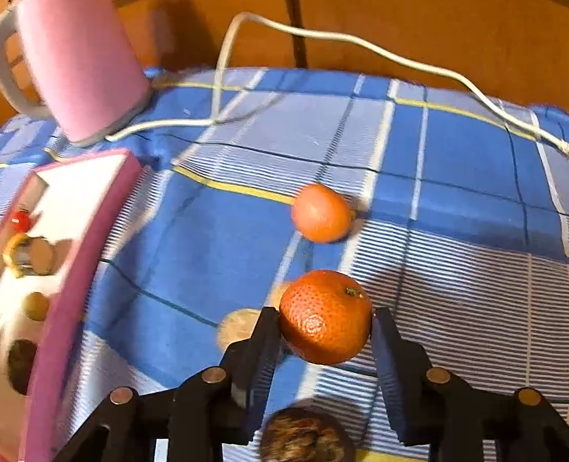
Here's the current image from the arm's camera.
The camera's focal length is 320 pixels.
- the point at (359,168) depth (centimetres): 25
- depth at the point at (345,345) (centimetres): 11
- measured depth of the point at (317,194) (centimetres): 19
